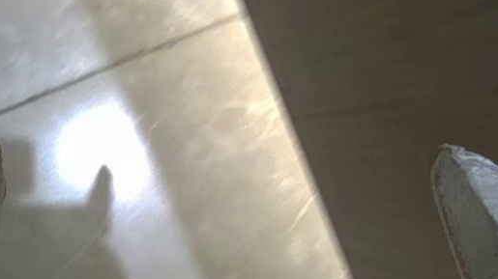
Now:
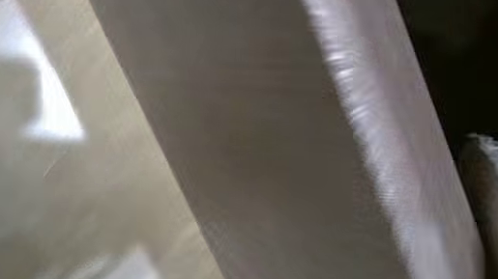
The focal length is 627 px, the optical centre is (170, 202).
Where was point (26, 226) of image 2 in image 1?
out of view
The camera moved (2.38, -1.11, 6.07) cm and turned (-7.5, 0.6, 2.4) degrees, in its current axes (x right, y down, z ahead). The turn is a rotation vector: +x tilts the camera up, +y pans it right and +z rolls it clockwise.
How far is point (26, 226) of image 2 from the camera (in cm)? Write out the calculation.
Match in image 1: out of view, so can't triangulate
Depth ~ 52.7 cm
